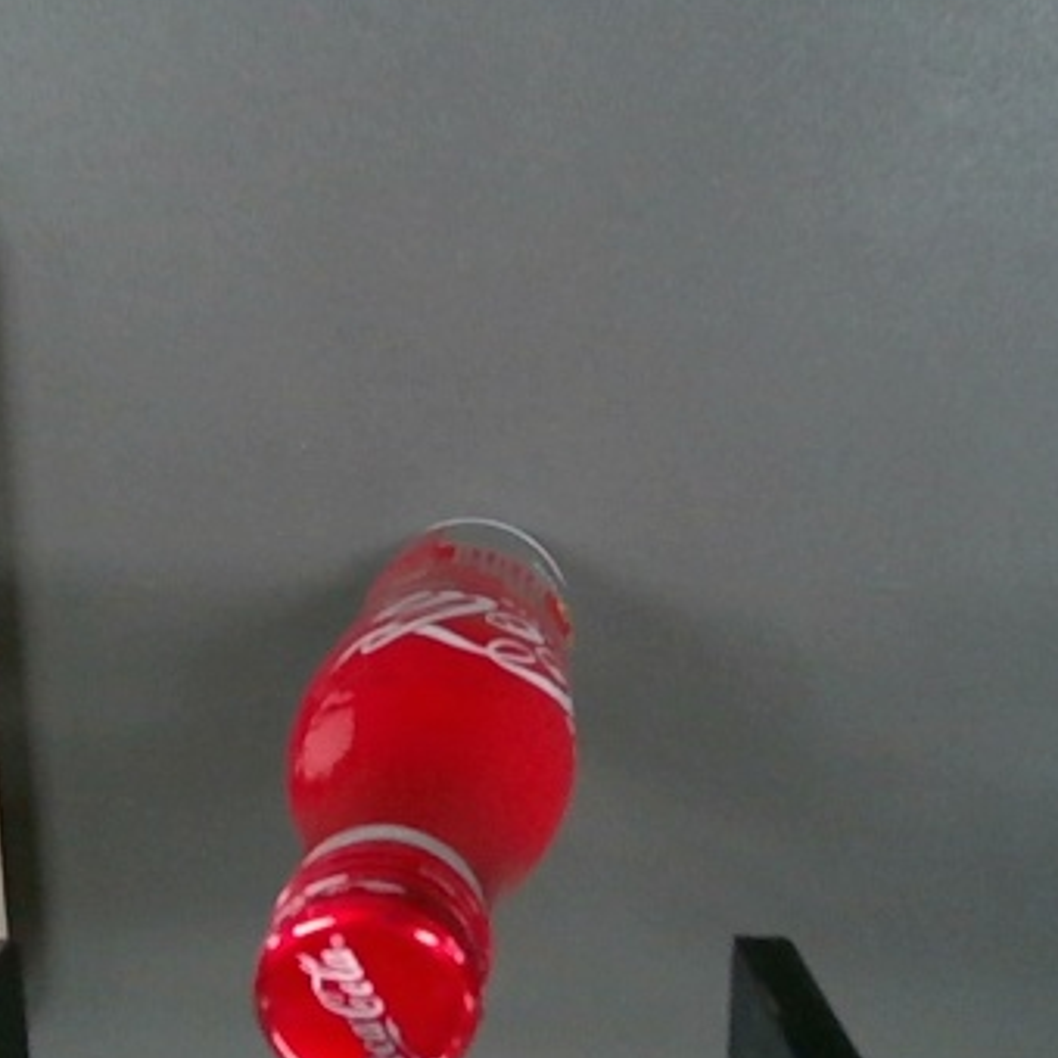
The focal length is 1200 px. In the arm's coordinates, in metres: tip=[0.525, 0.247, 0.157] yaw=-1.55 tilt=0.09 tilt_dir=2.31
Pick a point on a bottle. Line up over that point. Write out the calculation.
Bottle: pixel (430, 748)
Going straight down, the gripper lands at: (365, 961)
Offset right in the image: about 0.006 m
Offset up in the image: about 0.017 m
Image right, in the arm's axes = (cos(yaw), sin(yaw)) = (cos(-1.55), sin(-1.55)) = (0.021, -1.000)
Image up, in the arm's axes = (-sin(yaw), cos(yaw)) = (1.000, 0.021)
Move = offset right * image right + offset up * image up = 0.006 * (0.021, -1.000) + 0.017 * (1.000, 0.021) = (0.017, -0.006) m
Goal = tip + move = (0.525, 0.247) + (0.017, -0.006) = (0.542, 0.241) m
Length of the move = sqrt(0.017^2 + (-0.006)^2) = 0.018 m
Lined up to begin with (within 0.02 m)? 0.018 < 0.02, so yes
